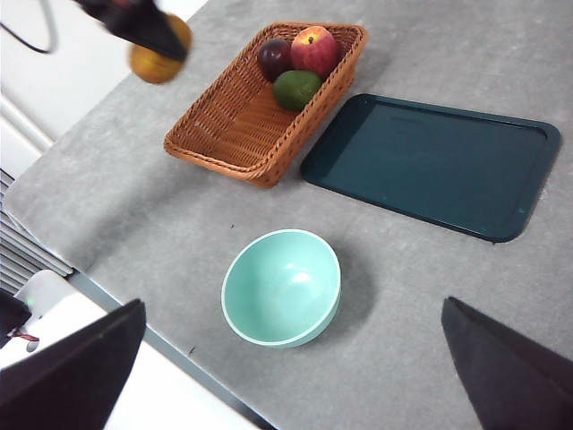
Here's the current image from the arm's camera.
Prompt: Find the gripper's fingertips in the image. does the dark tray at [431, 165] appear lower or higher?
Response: higher

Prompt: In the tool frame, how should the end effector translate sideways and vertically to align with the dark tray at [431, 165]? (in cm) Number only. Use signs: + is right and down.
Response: (16.1, 4.6)

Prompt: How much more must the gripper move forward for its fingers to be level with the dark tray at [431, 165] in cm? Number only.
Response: 35.5

